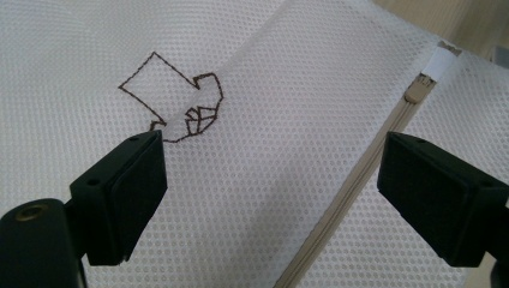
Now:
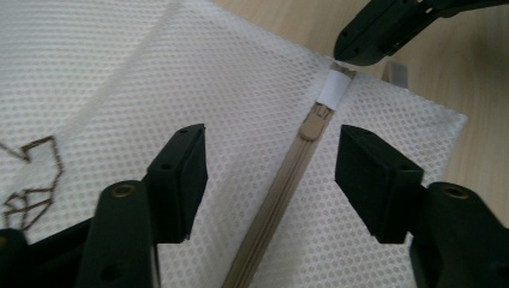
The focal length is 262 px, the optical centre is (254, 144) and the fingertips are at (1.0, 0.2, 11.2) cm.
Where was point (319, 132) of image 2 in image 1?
[421, 97]
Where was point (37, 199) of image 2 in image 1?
[207, 114]
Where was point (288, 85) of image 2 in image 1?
[397, 56]
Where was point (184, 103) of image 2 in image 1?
[306, 60]
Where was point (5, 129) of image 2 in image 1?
[183, 61]
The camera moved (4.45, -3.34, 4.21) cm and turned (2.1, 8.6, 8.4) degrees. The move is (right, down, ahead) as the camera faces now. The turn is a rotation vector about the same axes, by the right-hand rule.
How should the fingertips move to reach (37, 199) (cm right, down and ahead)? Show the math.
Match in image 1: (207, 114)
Lens distortion: small
With the camera's turn undone = (207, 114) rotated by (-2.1, -8.6, -8.4) degrees = (162, 133)
Parallax in x = 162 − 37 = 125 px
Pixels from centre = 162 − 254 = -92 px
Depth = (focal length × move right − pixels from centre × move ahead) / parallax = (262 × 4.45 − (-92) × 4.21) / 125 = (1165.9 − (-387.32)) / 125 = 1553.22 / 125 = 12.4 cm
Right of the camera ≈ -10.4 cm
Down from the camera ≈ 2.7 cm
From the fingertips = (right, down, depth) − fingertips = (-10.4, 2.7, 12.4) − (1.0, 0.2, 11.2) = (-11.4, 2.5, 1.2) cm
Between the fingers? no
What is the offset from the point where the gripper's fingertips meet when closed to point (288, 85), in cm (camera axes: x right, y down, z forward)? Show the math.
Match in image 1: (397, 56)
Lens distortion: small
With the camera's turn undone = (397, 56) rotated by (-2.1, -8.6, -8.4) degrees = (336, 56)
Parallax in x = 336 − 288 = 48 px
Pixels from centre = 336 − 254 = 82 px
Depth = (focal length × move right − pixels from centre × move ahead) / parallax = (262 × 4.45 − 82 × 4.21) / 48 = (1165.9 − 345.22) / 48 = 820.68 / 48 = 17.1 cm
Right of the camera = (x − centre x) × depth / focal length = (288 − 254) × 17.1 / 262 = 2.2 cm
Down from the camera = (y − centre y) × depth / focal length = (85 − 144) × 17.1 / 262 = -3.9 cm
From the fingertips = (right, down, depth) − fingertips = (2.2, -3.9, 17.1) − (1.0, 0.2, 11.2) = (1.2, -4.1, 5.9) cm
Between the fingers? no
